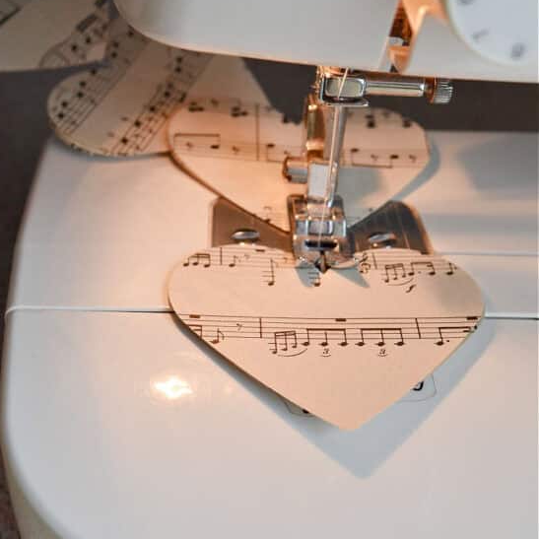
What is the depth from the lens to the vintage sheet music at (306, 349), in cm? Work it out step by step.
Edges: (170, 309), (484, 313)
Physical size across the line of sight: about 6.8 cm
Size in pixels = sqrt((484 - 170)^2 + (313 - 309)^2) = 314 px
Focal length: about 1120 px
Distance = focal length * physical size / size in pixels = 1120 * 6.8 / 314 = 24.3 cm
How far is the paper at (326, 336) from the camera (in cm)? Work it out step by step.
Edges: (170, 308), (484, 312)
Physical size across the line of sight: about 6.8 cm
Size in pixels = sqrt((484 - 170)^2 + (312 - 308)^2) = 314 px
Distance = focal length * physical size / size in pixels = 1120 * 6.8 / 314 = 24.3 cm
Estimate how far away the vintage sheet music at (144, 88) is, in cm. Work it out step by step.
Edges: (60, 142), (240, 59)
Physical size across the line of sight: about 5.6 cm
Size in pixels = sqrt((240 - 60)^2 + (142 - 59)^2) = 198 px
Distance = focal length * physical size / size in pixels = 1120 * 5.6 / 198 = 31.7 cm
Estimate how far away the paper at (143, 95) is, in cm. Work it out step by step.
Edges: (62, 143), (242, 60)
Physical size across the line of sight: about 5.6 cm
Size in pixels = sqrt((242 - 62)^2 + (143 - 60)^2) = 198 px
Distance = focal length * physical size / size in pixels = 1120 * 5.6 / 198 = 31.7 cm
